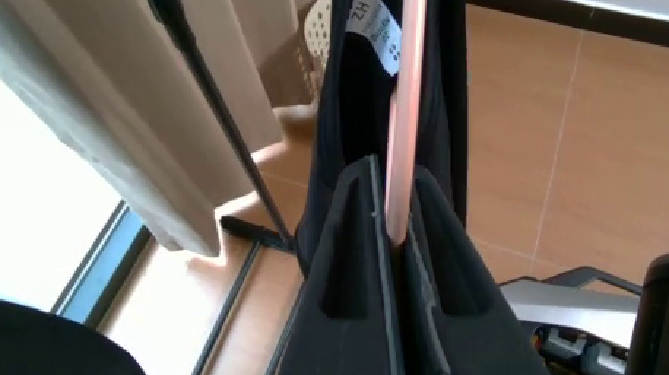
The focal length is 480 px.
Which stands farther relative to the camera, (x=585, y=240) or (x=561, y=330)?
(x=585, y=240)

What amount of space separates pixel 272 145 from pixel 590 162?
0.920m

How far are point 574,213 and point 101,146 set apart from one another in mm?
1123

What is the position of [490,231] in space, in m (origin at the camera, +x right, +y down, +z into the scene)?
(0.414, 0.117, 1.254)

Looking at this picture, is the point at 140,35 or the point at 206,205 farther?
the point at 206,205

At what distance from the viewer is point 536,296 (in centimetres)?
86.0

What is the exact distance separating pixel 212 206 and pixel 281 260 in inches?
9.21

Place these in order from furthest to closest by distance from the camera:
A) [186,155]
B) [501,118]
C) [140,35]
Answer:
[501,118]
[186,155]
[140,35]

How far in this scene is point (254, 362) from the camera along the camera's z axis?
1.170 metres

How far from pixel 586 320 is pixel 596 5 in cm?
107.2

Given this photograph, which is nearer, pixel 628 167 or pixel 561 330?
pixel 561 330

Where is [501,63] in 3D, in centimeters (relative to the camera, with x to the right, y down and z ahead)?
(53.5, -39.8, 151.3)

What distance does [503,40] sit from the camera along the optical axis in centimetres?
155.5

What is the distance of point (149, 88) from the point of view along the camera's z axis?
2.782 feet

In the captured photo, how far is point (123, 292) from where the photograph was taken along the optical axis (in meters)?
1.297

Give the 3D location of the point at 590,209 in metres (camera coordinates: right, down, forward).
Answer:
(0.681, 0.058, 1.239)

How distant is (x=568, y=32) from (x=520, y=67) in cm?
21.8

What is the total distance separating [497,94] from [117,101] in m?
1.095

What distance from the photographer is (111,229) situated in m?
1.328

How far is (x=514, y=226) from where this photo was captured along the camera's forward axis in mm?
1250

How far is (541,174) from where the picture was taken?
1.311 m

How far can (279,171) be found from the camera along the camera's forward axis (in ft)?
4.692

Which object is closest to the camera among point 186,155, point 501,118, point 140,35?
point 140,35
